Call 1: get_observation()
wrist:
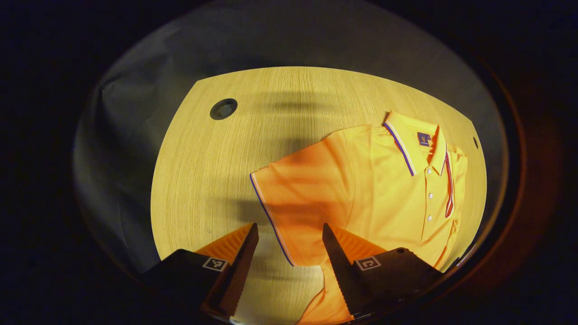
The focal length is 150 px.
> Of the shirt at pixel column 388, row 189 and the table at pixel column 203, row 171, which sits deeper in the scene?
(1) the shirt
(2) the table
2
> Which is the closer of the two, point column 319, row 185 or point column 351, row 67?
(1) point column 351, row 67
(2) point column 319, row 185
2
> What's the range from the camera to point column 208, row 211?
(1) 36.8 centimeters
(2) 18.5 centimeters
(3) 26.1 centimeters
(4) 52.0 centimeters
2
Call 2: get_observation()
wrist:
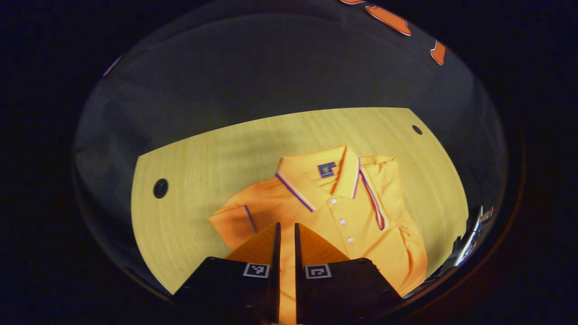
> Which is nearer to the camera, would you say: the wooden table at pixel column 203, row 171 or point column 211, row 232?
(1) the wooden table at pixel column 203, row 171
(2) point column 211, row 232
2
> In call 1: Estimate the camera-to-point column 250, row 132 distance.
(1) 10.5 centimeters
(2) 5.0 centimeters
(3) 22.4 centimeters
3
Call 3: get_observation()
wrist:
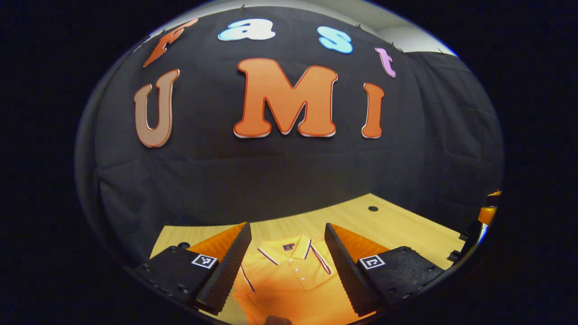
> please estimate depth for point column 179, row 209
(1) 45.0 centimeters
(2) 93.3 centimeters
1
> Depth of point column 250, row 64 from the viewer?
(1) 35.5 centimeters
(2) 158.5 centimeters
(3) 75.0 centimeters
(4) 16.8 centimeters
1
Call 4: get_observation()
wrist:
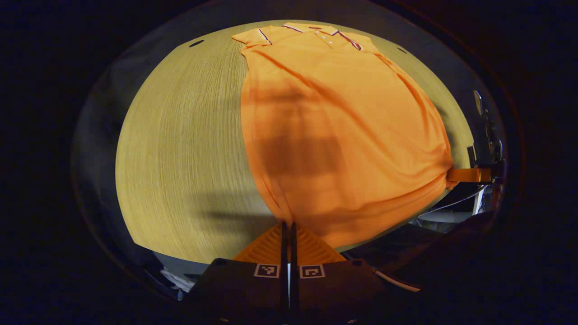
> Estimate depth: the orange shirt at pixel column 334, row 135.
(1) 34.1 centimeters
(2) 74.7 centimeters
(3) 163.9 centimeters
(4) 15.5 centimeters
4
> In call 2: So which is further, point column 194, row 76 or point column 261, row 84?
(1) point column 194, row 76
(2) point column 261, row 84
2
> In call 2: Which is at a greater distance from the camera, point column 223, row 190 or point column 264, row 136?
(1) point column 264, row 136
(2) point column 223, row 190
1
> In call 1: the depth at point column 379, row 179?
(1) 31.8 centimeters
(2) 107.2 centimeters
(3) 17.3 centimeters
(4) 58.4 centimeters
3
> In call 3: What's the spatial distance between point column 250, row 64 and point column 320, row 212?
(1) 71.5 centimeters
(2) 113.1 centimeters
1
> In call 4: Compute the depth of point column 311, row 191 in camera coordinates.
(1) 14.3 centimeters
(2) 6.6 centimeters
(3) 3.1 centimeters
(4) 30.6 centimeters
1
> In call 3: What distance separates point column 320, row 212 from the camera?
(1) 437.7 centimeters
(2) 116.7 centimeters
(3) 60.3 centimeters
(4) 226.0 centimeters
3
